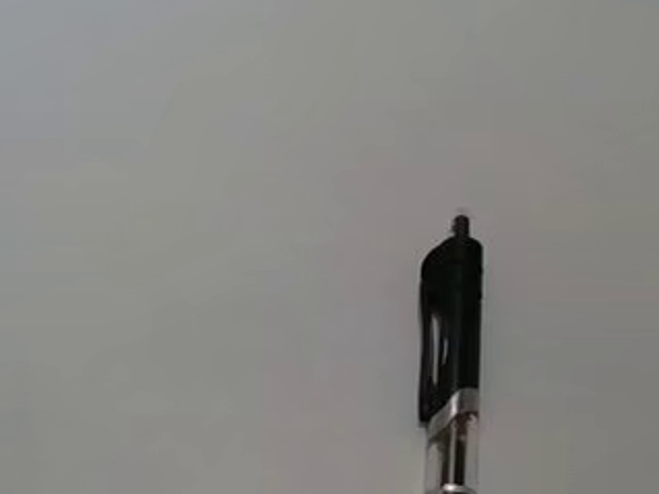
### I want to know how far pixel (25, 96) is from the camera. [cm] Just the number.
23.2

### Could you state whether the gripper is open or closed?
Cannot be determined; no gripper is visible

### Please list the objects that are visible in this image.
A black retractable pen with a clear barrel

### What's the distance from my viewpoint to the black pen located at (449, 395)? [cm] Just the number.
17.9

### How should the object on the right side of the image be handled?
Grasp it gently around its sides and avoid pressing the button at its top end.

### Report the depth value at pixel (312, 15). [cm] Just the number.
24.5

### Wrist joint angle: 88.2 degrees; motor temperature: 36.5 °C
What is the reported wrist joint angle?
88.2 degrees

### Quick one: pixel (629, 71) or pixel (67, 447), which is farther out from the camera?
pixel (629, 71)

